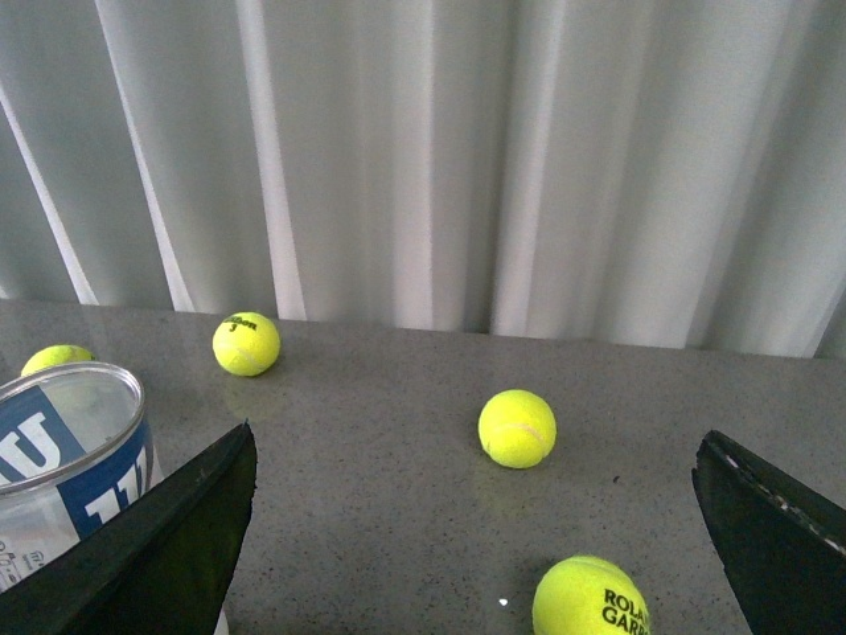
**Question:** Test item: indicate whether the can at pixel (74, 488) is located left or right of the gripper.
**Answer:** left

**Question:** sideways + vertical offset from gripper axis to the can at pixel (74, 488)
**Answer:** left by 12.8cm; down by 6.9cm

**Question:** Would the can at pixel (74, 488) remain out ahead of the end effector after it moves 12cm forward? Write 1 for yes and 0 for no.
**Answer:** 0

